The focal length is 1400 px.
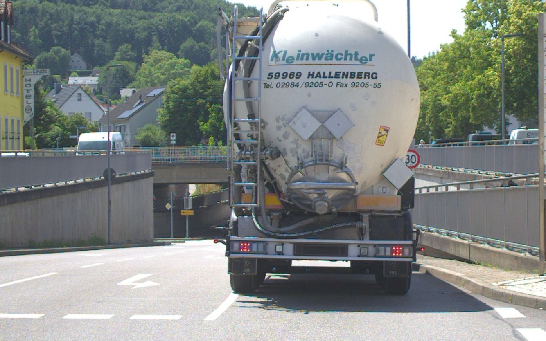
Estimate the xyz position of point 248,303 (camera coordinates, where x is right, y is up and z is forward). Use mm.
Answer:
(-322, -1704, 18121)

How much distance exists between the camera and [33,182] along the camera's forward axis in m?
46.4

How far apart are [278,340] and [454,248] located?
2176cm

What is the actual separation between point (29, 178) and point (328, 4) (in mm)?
28973

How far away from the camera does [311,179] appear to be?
1697 centimetres

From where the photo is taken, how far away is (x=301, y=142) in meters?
17.0

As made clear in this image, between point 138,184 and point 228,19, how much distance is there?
58.0 meters

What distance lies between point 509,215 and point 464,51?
43802mm

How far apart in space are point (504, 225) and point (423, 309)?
403 inches

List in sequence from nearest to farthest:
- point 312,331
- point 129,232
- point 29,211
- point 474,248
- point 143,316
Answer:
point 312,331, point 143,316, point 474,248, point 29,211, point 129,232

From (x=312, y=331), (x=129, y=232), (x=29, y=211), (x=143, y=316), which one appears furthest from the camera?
(x=129, y=232)

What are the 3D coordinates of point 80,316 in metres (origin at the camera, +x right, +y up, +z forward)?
(-2.15, -1.62, 15.73)

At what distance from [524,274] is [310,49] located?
6711 millimetres

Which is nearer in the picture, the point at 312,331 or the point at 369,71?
the point at 312,331

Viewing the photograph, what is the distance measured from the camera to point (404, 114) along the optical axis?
17195mm

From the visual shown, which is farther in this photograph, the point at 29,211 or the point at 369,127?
the point at 29,211

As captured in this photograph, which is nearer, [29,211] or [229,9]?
[229,9]

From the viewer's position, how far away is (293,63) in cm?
1711

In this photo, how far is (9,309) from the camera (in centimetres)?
1654

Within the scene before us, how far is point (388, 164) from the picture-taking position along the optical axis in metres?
17.3

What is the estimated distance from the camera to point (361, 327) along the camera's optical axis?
14.6 meters

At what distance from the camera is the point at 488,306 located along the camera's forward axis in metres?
17.7

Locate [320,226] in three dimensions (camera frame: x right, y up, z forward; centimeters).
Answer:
(59, -68, 1720)
